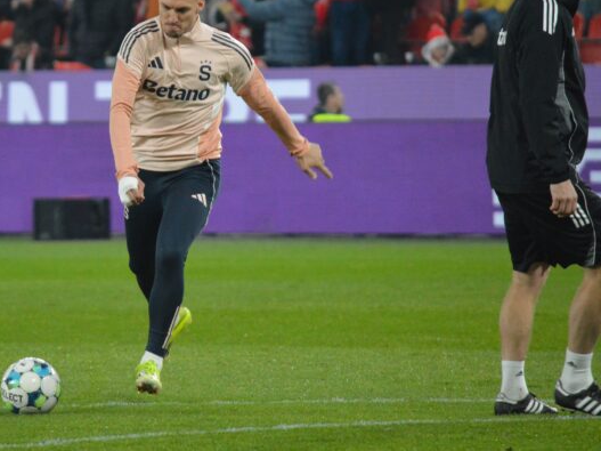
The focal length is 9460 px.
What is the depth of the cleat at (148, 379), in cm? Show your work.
Endpoints: (150, 359), (150, 394)
Physical size ≈ 13.4 cm
Size in pixels = 394 − 359 = 35 px
Distance = focal length × physical size ÷ size in pixels = 9460 × 13.4 ÷ 35 = 3621.8 cm
